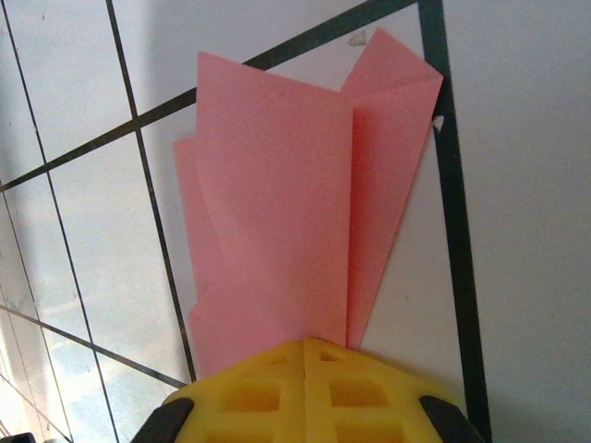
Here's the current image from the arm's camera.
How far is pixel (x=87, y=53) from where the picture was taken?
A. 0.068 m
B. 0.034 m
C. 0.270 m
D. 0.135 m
D
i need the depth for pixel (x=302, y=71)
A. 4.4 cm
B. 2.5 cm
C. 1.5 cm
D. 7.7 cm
D
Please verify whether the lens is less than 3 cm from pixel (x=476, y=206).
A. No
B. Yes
A
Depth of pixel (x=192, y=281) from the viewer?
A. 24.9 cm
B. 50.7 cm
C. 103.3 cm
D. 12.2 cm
D
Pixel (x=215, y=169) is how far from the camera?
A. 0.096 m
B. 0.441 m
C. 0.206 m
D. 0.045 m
A
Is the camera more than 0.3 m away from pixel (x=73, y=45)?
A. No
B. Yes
A
